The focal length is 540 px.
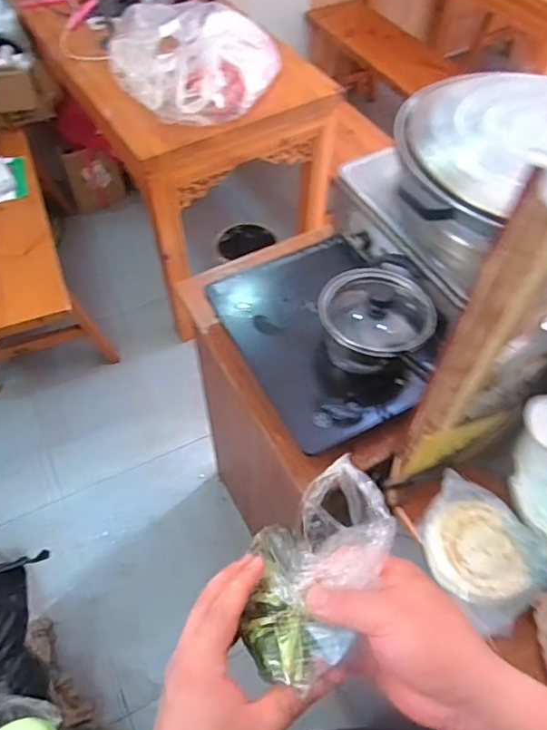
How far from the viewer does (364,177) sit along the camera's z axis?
2.917ft

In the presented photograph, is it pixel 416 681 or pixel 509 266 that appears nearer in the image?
pixel 416 681

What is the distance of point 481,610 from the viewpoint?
2.015 ft

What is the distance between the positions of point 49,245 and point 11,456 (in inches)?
24.14

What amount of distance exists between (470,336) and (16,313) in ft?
3.82

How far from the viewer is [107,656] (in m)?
1.36

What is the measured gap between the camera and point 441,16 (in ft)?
7.81

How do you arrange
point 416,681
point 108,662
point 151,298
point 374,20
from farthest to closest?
point 374,20 → point 151,298 → point 108,662 → point 416,681

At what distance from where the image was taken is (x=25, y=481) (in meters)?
1.53

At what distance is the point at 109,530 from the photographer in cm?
148.3

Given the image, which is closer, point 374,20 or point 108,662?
point 108,662

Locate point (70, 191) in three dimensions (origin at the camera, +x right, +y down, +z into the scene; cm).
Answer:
(-77.7, -66.2, 208.3)

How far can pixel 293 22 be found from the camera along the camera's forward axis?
227.4 cm

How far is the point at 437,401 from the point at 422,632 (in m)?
0.33

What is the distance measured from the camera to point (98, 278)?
6.587 ft

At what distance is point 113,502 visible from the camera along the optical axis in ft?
5.13

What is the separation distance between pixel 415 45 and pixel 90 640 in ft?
7.49

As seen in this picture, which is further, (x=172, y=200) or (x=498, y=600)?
(x=172, y=200)

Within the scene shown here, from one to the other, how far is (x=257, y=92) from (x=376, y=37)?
1.04 meters

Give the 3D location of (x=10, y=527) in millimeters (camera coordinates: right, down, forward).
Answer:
(-708, 437, 1455)

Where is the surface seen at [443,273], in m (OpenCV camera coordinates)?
(0.255, -0.137, 0.811)

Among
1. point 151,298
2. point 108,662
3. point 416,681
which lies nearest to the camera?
point 416,681

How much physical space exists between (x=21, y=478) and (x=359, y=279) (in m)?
1.19
